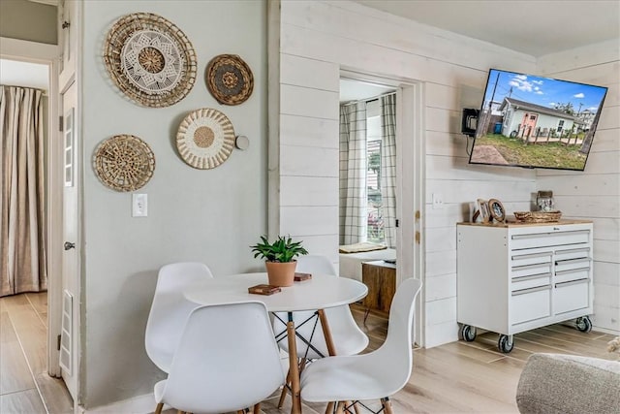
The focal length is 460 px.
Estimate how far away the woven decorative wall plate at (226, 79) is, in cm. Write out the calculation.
Edge pixels: (229, 53), (229, 105)
Physical size ≈ 31.1 cm
Apparent size = 105 − 53 = 52 px
Depth = focal length × physical size / apparent size = 460 × 31.1 / 52 = 275.1 cm
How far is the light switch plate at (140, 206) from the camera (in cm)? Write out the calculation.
Edge pixels: (139, 193), (139, 217)
Physical size ≈ 12.9 cm
Apparent size = 217 − 193 = 24 px
Depth = focal length × physical size / apparent size = 460 × 12.9 / 24 = 247.2 cm
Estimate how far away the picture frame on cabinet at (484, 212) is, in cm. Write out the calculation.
Edge pixels: (483, 199), (482, 222)
Physical size ≈ 19.2 cm
Apparent size = √((483 − 482)² + (222 − 199)²) = 23 px
Depth = focal length × physical size / apparent size = 460 × 19.2 / 23 = 384.0 cm
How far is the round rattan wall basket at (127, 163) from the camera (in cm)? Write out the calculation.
Edge pixels: (92, 163), (155, 163)
Physical size ≈ 33.4 cm
Apparent size = 155 − 92 = 63 px
Depth = focal length × physical size / apparent size = 460 × 33.4 / 63 = 243.9 cm
